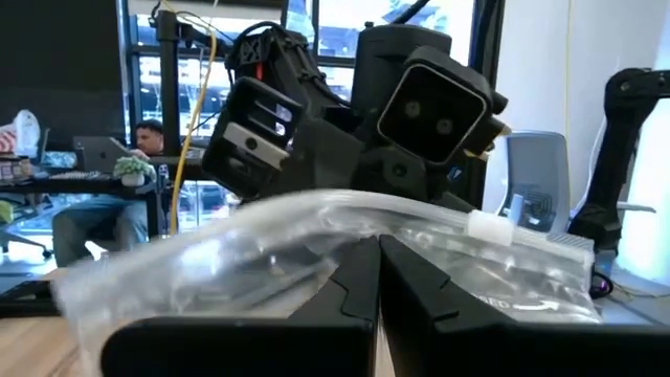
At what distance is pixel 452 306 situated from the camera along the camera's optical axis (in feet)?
0.201

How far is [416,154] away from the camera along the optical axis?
0.187 meters

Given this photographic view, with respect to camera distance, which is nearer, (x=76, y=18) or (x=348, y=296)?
(x=348, y=296)

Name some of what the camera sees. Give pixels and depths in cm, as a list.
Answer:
- white slider (490,224): 15.4 cm

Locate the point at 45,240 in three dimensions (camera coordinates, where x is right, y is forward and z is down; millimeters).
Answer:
(-2478, 2834, 408)

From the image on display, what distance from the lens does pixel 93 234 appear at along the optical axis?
2181mm

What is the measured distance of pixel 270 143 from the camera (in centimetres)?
17.8

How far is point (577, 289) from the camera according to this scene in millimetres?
155

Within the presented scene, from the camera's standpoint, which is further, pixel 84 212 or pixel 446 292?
pixel 84 212

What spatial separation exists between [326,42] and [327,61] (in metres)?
0.178

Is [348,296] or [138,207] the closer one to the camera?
[348,296]

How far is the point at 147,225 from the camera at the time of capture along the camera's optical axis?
84.56 inches

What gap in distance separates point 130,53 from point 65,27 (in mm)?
467

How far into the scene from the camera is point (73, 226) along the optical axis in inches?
83.61

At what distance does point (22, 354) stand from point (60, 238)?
7.135 ft

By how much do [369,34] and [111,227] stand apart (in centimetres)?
251.7

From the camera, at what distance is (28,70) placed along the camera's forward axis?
2.686 metres

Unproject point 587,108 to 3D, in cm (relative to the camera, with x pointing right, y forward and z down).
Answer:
(203.4, 272.6, -68.3)
